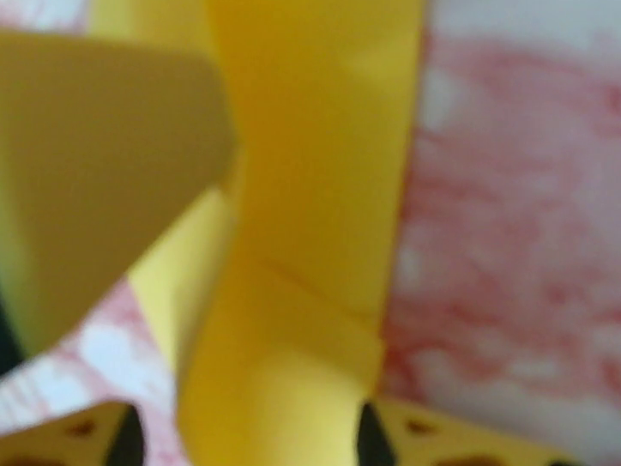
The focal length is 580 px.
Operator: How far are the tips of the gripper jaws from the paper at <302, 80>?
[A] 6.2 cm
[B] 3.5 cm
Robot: A
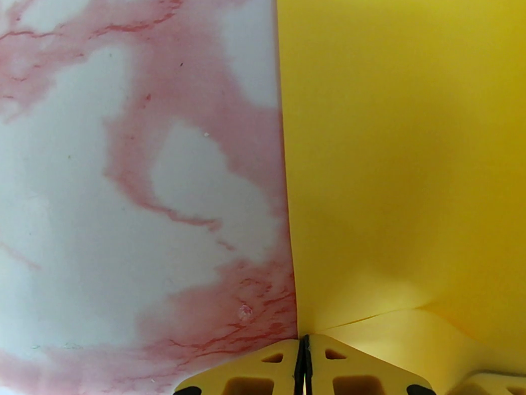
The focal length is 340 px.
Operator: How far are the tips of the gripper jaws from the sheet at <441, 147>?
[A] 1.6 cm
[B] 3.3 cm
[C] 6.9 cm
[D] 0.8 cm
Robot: C
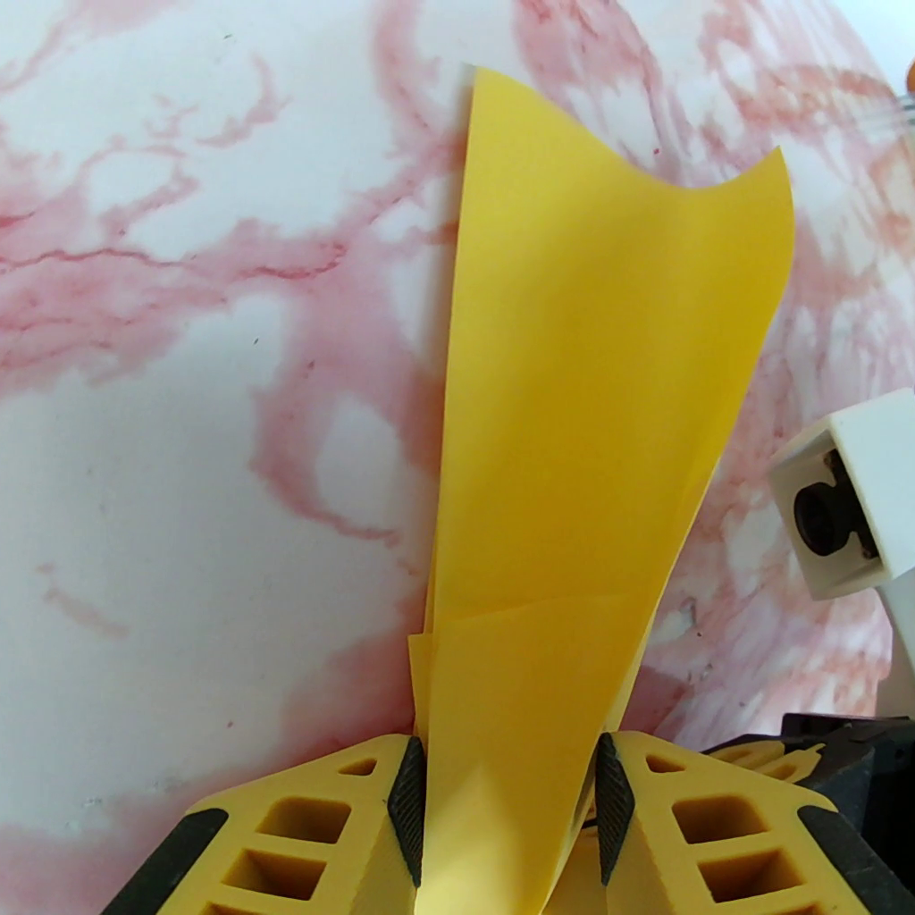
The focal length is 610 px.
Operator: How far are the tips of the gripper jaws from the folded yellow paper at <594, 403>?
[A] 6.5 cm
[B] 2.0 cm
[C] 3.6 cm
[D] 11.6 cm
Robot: A
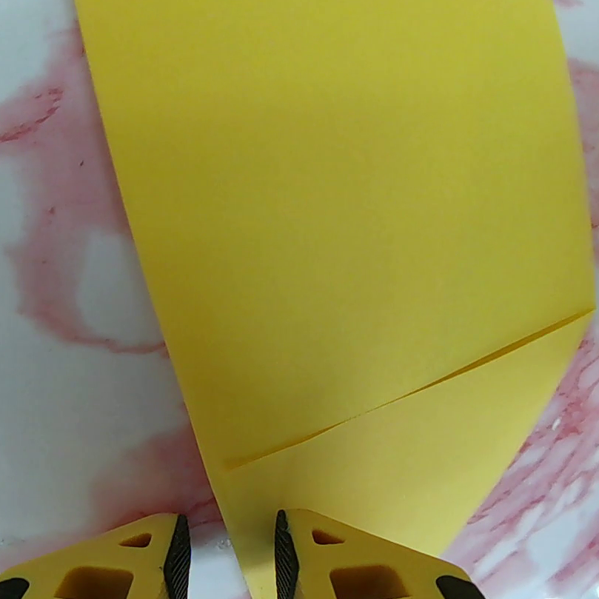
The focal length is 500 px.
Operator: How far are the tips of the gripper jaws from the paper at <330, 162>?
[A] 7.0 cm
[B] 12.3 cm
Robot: A
